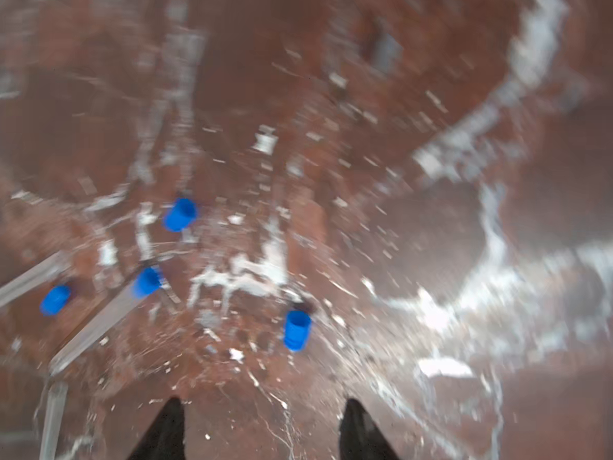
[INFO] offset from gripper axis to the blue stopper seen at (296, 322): 2.2 centimeters right; 7.1 centimeters down
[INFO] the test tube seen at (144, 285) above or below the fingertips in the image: above
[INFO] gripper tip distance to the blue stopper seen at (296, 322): 13.3 centimeters
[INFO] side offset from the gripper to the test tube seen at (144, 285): 8.4 centimeters left
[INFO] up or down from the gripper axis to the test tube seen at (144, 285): down
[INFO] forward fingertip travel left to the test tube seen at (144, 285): 14.1 centimeters
